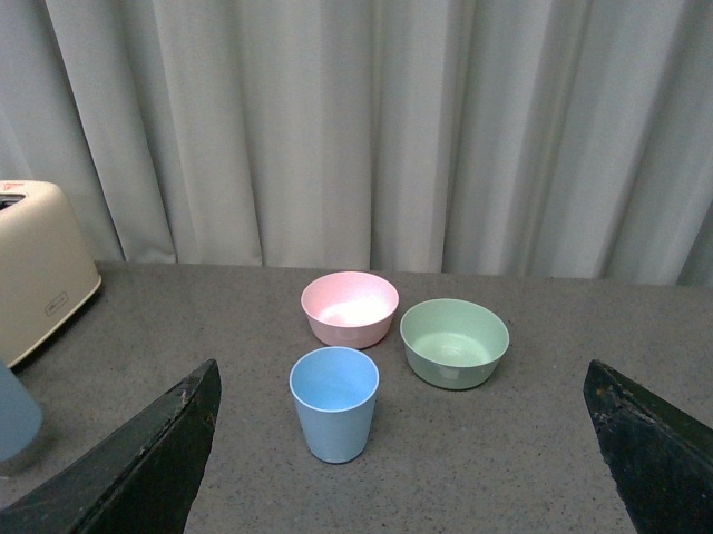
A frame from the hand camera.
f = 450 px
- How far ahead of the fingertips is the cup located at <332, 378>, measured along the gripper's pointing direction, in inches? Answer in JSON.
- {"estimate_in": 9.5}
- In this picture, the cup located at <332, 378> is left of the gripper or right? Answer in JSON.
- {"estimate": "left"}
